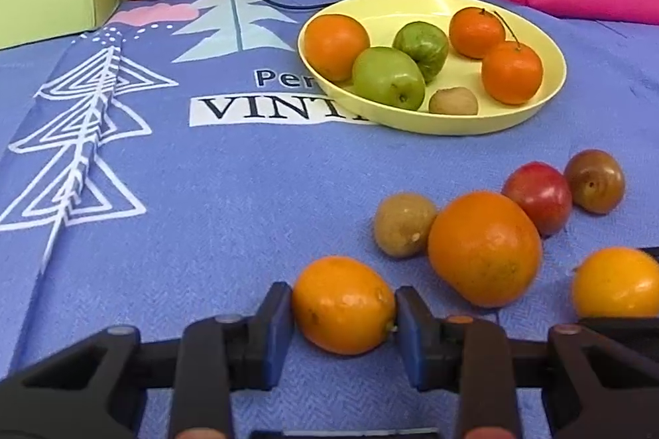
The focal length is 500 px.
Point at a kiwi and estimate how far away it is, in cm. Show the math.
Location: (404, 225)
Edges: (391, 257), (413, 192)
Size in the image = √((413 - 391)² + (257 - 192)²) = 69 px
Physical size ≈ 2.6 cm
Depth = focal length × physical size / size in the image = 500 × 2.6 / 69 = 18.8 cm
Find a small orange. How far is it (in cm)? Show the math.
Location: (344, 306)
Edges: (319, 349), (365, 265)
Size in the image = √((365 - 319)² + (349 - 265)²) = 96 px
Physical size ≈ 2.8 cm
Depth = focal length × physical size / size in the image = 500 × 2.8 / 96 = 14.6 cm
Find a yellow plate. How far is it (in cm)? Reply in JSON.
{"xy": [536, 110], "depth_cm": 28.6}
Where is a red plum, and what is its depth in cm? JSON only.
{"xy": [538, 196], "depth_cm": 19.2}
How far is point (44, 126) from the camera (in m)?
0.242
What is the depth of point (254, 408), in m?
0.130
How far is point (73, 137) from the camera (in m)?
0.234
